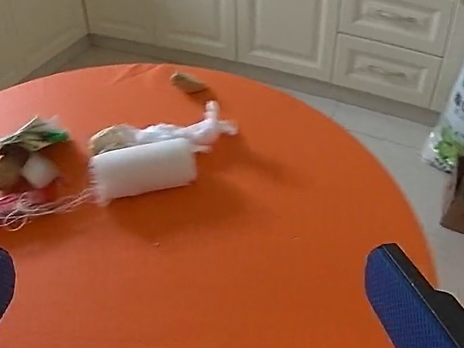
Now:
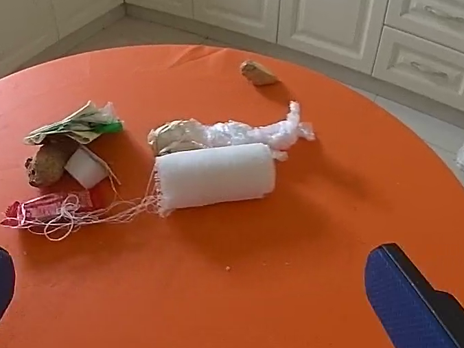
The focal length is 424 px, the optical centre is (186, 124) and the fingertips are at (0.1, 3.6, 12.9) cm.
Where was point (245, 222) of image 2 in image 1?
[173, 206]
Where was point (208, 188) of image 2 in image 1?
[137, 179]
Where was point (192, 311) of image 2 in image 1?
[126, 280]
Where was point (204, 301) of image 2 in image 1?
[136, 271]
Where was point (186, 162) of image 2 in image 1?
[117, 158]
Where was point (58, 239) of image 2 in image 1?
[15, 229]
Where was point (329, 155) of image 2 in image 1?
[250, 147]
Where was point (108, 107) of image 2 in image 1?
[54, 119]
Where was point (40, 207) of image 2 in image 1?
[1, 206]
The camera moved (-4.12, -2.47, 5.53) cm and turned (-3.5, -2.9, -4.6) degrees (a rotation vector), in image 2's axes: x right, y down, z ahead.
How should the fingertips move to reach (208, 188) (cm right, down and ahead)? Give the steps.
In image 1: (137, 179)
Lens distortion: small
Without the rotation = (137, 179) rotated by (3.5, 2.9, 4.6) degrees = (156, 149)
Shift in x = 156 - 208 = -52 px
Pixels from centre = 156 - 186 = -30 px
Depth = (focal length * move right - pixels from centre * move ahead) / shift = (424 * (-4.12) - (-30) * 5.53) / (-52) = (-1746.88 - (-165.9)) / (-52) = -1580.98 / (-52) = 30.4 cm
Right of the camera = (x - centre x) * depth / focal length = (208 - 186) * 30.4 / 424 = 1.6 cm
Down from the camera = (y - centre y) * depth / focal length = (188 - 124) * 30.4 / 424 = 4.6 cm
Offset = (right, down, depth) - fingertips = (1.6, 4.6, 30.4) - (0.1, 3.6, 12.9) = (1.5, 1.0, 17.5) cm
Would the fingertips close on that exact spot? no
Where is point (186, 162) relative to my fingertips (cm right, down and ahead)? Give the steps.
In image 1: (117, 158)
Lens distortion: small
Without the rotation = (117, 158) rotated by (3.5, 2.9, 4.6) degrees = (138, 127)
Shift in x = 138 - 186 = -48 px
Pixels from centre = 138 - 186 = -48 px
Depth = (focal length * move right - pixels from centre * move ahead) / shift = (424 * (-4.12) - (-48) * 5.53) / (-48) = (-1746.88 - (-265.44)) / (-48) = -1481.44 / (-48) = 30.9 cm
Right of the camera = (x - centre x) * depth / focal length = (186 - 186) * 30.9 / 424 = 0.0 cm
Down from the camera = (y - centre y) * depth / focal length = (162 - 124) * 30.9 / 424 = 2.8 cm
Offset = (right, down, depth) - fingertips = (0.0, 2.8, 30.9) - (0.1, 3.6, 12.9) = (-0.1, -0.8, 18.0) cm
Would the fingertips close on that exact spot? no
